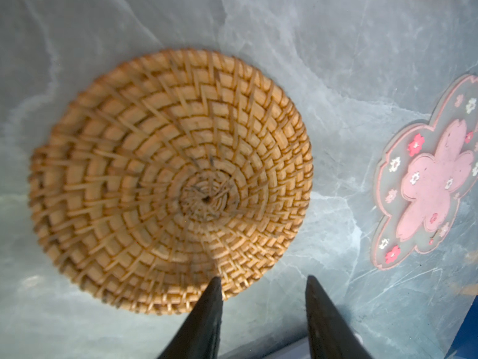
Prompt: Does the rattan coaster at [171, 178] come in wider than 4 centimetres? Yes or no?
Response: Yes.

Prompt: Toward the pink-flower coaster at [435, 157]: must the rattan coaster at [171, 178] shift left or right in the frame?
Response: Right.

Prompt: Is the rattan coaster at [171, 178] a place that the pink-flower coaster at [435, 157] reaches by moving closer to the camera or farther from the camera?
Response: Closer.

